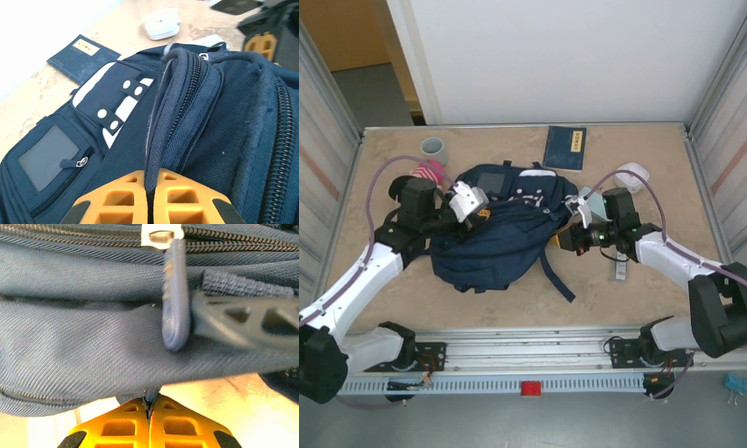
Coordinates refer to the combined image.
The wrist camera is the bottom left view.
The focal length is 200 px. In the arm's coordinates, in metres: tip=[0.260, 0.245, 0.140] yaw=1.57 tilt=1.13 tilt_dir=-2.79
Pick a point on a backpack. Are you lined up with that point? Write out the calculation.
Backpack: pixel (89, 341)
Where the gripper would land, going straight down: (152, 411)
Gap right in the picture ≈ 0.002 m
Gap up in the picture ≈ 0.018 m
Picture right, in the arm's axes = (cos(yaw), sin(yaw)) = (cos(1.57), sin(1.57)) = (0.001, 1.000)
Picture up, in the arm's axes = (-sin(yaw), cos(yaw)) = (-1.000, 0.001)
Move = gap right * picture right + gap up * picture up = 0.002 * (0.001, 1.000) + 0.018 * (-1.000, 0.001) = (-0.018, 0.002) m
Goal = tip + move = (0.260, 0.245) + (-0.018, 0.002) = (0.242, 0.247) m
Length of the move = sqrt((-0.018)^2 + 0.002^2) = 0.018 m
Lined up (within 0.02 m)? 0.018 < 0.02, so yes
